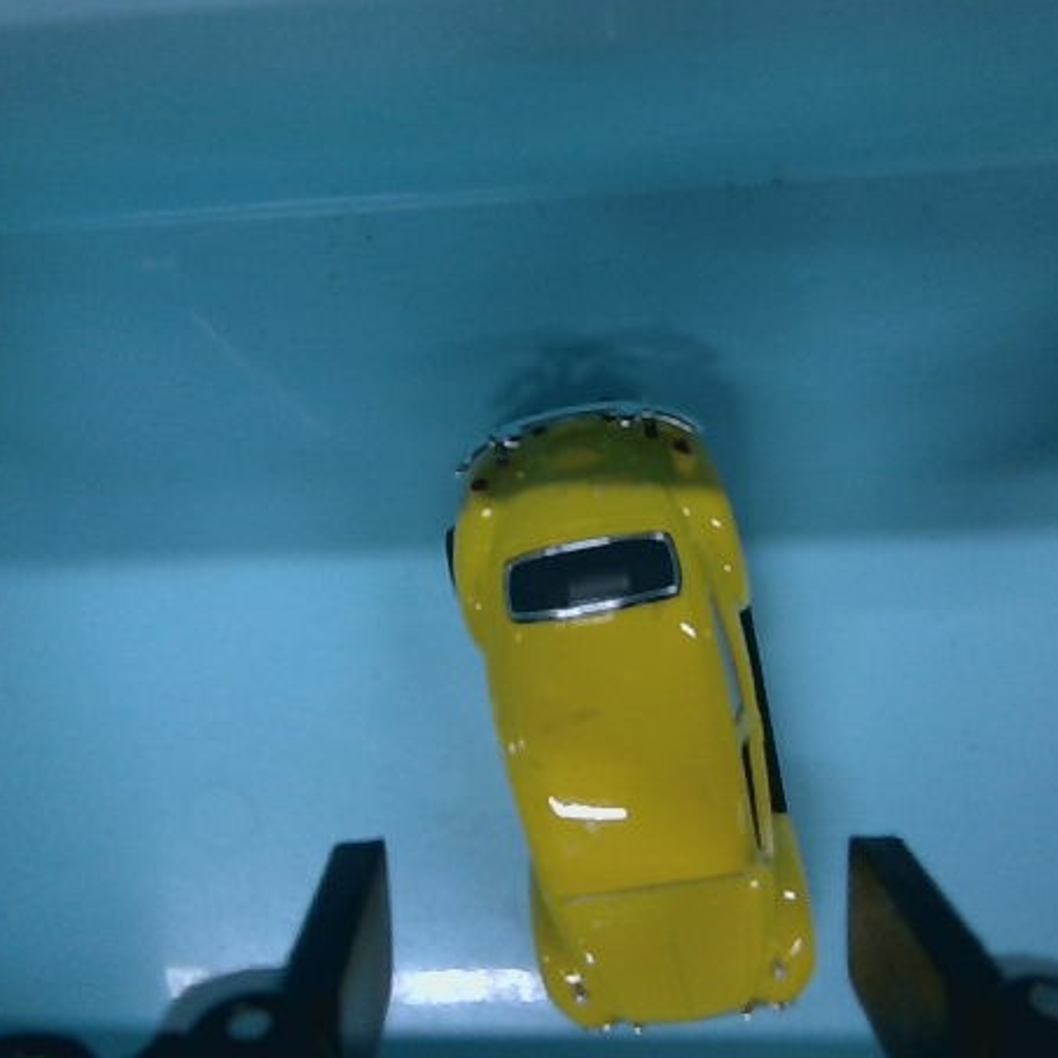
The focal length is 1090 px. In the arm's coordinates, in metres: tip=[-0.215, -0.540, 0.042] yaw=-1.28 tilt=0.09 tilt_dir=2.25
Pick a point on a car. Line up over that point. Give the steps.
Car: pixel (629, 755)
Where the gripper would land: (615, 873)
Gap right in the image ≈ 0.003 m
Gap up in the image ≈ 0.019 m
Image right, in the arm's axes = (cos(yaw), sin(yaw)) = (cos(-1.28), sin(-1.28)) = (0.287, -0.958)
Image up, in the arm's axes = (-sin(yaw), cos(yaw)) = (0.958, 0.287)
Move = gap right · image right + gap up · image up = 0.003 · (0.287, -0.958) + 0.019 · (0.958, 0.287) = (0.019, 0.003) m
Goal = tip + move = (-0.215, -0.540) + (0.019, 0.003) = (-0.196, -0.537) m
Distance to move = √(0.019² + 0.003²) = 0.019 m
Lined up before the move (within 0.02 m)? 0.019 < 0.02, so yes
